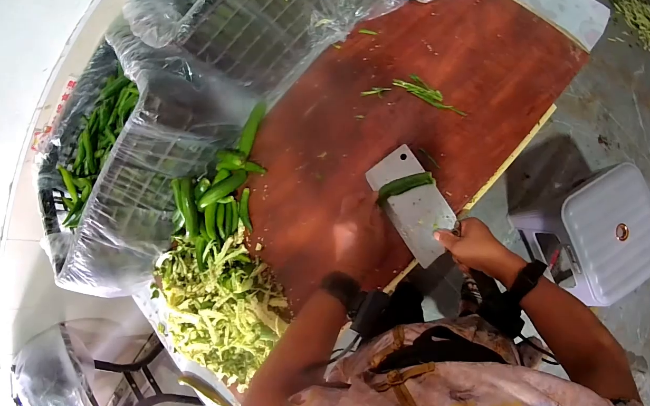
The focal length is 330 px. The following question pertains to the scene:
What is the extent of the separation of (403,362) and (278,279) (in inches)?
12.10

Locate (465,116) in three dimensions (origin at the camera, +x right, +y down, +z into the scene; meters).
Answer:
(0.241, -0.156, 0.511)

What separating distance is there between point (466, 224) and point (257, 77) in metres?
0.434

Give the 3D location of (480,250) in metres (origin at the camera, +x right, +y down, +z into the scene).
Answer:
(0.205, 0.059, 0.389)

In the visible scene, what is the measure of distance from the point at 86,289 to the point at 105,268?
0.067 meters

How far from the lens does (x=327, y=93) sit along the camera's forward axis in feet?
1.958

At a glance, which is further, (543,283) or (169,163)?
(169,163)

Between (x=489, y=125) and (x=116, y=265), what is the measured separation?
0.767m

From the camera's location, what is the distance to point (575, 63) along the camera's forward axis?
415mm

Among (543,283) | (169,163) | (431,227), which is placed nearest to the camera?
(543,283)

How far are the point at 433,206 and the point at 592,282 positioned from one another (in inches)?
20.14

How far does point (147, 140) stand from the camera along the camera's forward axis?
46.2 cm

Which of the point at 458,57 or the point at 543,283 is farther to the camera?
the point at 458,57

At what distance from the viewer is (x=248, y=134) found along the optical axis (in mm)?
616

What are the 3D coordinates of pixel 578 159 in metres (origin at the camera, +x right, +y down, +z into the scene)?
(1.063, -0.221, 1.053)

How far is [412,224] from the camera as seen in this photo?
491mm

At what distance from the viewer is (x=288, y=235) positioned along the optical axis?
0.580 m

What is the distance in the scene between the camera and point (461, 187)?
0.497m

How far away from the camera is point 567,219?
2.032 ft

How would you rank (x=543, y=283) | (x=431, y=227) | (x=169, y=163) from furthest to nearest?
(x=169, y=163) → (x=431, y=227) → (x=543, y=283)

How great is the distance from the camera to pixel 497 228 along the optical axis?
1.116 meters

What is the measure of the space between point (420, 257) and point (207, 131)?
1.415 ft
